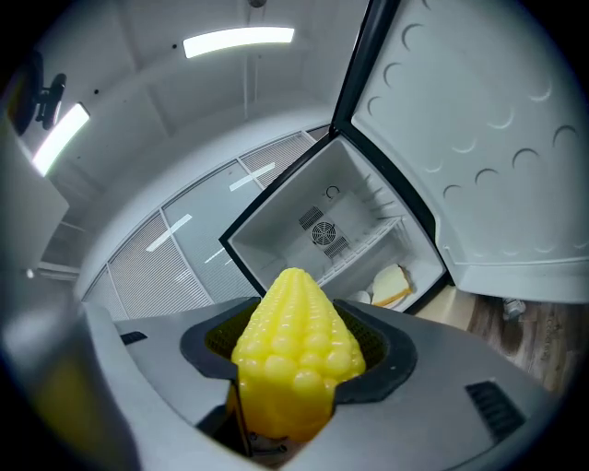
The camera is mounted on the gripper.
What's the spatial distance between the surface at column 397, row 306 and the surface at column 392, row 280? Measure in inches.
2.7 in
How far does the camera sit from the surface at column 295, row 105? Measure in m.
1.897 m
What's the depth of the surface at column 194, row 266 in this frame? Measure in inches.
39.1 in
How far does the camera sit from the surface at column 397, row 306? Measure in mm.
264 mm
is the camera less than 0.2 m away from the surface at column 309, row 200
No
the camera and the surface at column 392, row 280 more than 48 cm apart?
No
